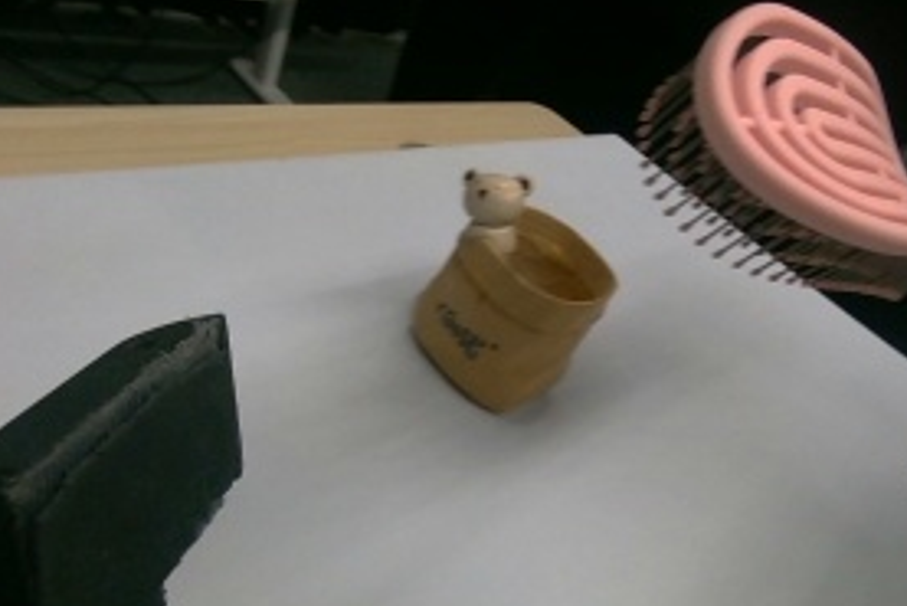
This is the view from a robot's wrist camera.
1. If the photo were rotated 180 degrees, which side would the hairbrush end up on, right or left?
left
2. Scanning the photo from its right edge to its left, does the centre come before or after the hairbrush?
after
